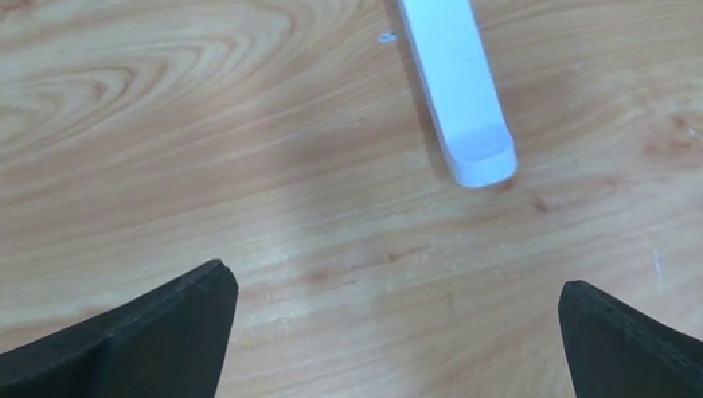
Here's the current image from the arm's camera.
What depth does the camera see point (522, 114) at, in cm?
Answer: 27.8cm.
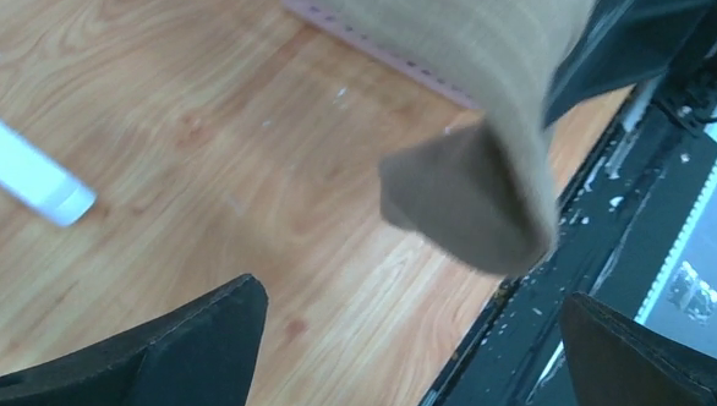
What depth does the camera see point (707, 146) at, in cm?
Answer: 54.9cm.
